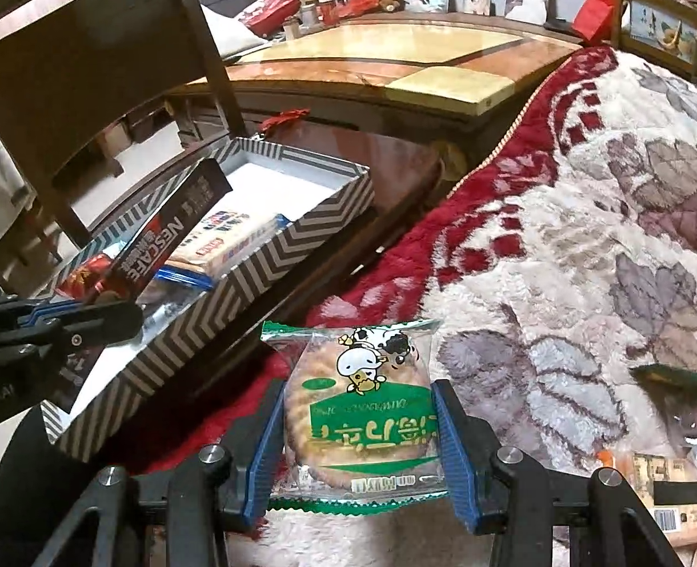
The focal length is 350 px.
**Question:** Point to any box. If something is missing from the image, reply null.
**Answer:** (226, 303)

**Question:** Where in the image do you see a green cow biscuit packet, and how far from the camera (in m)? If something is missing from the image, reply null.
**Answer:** (363, 406), 0.10 metres

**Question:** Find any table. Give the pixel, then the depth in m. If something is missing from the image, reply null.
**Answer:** (392, 63), 0.60 metres

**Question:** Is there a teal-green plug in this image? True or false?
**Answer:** false

